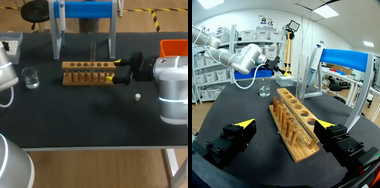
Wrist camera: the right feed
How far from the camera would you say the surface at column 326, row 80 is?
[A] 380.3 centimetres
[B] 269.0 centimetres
[B]

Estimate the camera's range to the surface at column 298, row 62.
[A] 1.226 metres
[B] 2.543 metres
[B]

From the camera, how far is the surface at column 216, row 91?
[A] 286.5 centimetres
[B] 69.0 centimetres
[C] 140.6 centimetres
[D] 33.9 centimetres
[C]

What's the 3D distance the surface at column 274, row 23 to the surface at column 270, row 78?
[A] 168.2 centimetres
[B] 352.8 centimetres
[A]

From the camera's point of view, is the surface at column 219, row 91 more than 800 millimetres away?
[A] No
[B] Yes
[B]

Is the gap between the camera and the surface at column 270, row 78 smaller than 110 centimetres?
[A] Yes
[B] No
[B]

